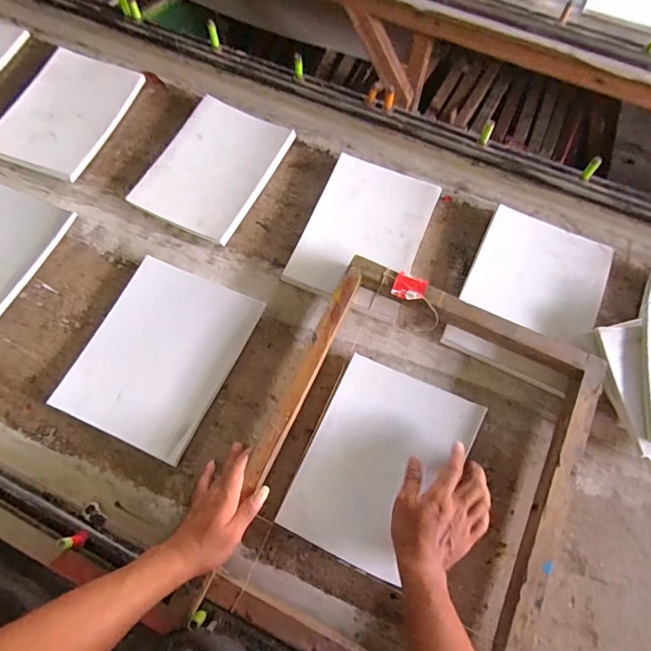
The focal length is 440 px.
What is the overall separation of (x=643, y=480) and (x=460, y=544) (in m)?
0.288

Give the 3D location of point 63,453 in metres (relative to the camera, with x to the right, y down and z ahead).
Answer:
(-0.369, 0.180, 0.622)

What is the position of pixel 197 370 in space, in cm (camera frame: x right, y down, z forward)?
(-19.1, 6.7, 66.2)

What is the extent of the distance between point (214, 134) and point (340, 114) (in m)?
0.240

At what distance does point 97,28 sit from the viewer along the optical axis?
35.45 inches

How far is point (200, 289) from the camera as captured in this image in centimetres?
70.2

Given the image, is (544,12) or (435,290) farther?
(544,12)

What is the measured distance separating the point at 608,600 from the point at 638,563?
64 millimetres

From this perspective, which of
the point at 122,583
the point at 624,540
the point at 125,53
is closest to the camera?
the point at 122,583

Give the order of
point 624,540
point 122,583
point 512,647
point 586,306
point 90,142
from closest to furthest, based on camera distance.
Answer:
point 122,583 < point 512,647 < point 624,540 < point 586,306 < point 90,142

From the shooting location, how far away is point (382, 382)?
64.4cm

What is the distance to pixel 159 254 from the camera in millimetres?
733

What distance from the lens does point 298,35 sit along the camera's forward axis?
148.4 centimetres

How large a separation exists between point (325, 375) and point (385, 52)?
0.856 metres

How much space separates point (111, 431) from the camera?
2.060 ft

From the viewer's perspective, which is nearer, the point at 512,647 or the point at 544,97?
the point at 512,647

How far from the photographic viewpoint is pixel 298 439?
638mm

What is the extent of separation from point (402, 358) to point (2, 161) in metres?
0.775

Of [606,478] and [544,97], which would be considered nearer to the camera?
[606,478]

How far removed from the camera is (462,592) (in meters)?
0.575

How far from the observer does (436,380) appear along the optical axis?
0.673 meters

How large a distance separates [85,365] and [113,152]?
39.6 centimetres

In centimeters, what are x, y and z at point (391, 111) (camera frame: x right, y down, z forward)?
(12.1, -38.9, 80.3)
